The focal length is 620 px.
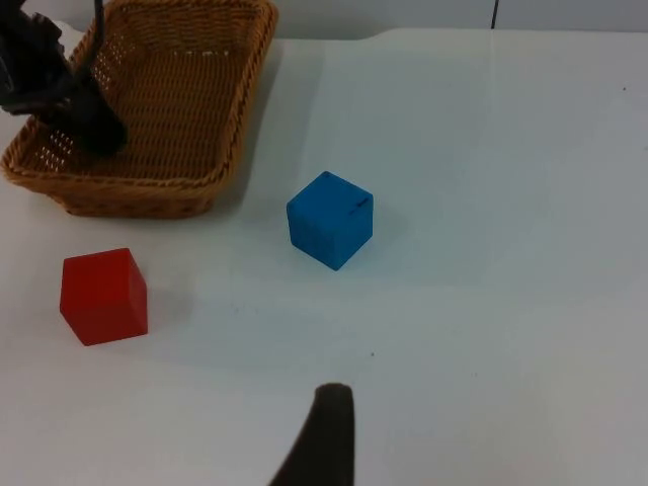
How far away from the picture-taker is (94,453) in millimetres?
411

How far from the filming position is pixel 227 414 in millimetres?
423

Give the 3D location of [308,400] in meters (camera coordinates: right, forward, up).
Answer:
(-0.010, 0.426, -0.096)

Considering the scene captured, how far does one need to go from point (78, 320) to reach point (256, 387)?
13.3cm

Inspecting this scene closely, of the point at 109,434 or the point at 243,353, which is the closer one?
the point at 109,434

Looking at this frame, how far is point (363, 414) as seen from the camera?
416 millimetres

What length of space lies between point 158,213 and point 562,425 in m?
0.356

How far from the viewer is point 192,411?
0.426 metres

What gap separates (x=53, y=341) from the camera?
47.1 cm

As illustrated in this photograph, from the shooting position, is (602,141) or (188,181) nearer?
(188,181)

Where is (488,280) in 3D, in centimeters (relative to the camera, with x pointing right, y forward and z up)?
(12.9, 48.1, -1.6)

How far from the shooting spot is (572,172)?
0.551 meters

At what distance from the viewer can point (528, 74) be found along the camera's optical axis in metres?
0.648

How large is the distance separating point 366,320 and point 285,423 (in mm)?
99

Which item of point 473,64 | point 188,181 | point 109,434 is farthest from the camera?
point 473,64

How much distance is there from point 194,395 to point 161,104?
333 mm

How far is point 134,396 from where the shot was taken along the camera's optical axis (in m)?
0.436

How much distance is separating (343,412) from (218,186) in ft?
1.335

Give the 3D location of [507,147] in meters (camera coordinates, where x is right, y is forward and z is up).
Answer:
(0.172, 0.578, 0.106)

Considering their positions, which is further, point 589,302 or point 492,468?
point 589,302

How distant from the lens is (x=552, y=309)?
461 millimetres

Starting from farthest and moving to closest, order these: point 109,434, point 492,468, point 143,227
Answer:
point 143,227
point 109,434
point 492,468

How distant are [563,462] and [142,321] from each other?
304 mm
